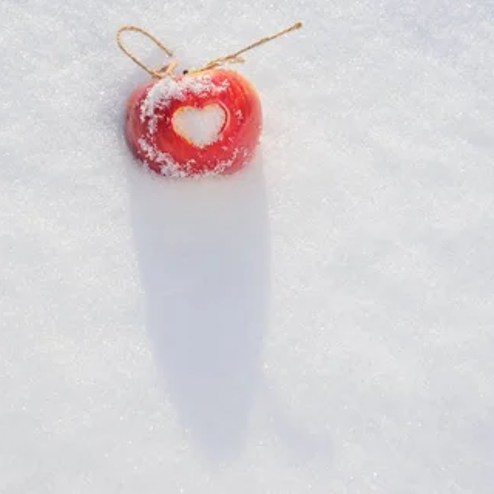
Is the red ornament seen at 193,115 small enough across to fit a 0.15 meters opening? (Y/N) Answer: Y
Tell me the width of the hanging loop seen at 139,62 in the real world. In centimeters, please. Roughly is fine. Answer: 2
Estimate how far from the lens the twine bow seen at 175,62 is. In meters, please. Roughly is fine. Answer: 0.79
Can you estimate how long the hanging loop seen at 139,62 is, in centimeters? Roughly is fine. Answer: 4
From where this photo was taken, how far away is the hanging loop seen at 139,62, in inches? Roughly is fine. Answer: 31
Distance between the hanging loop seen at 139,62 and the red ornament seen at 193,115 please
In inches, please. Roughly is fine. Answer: 2
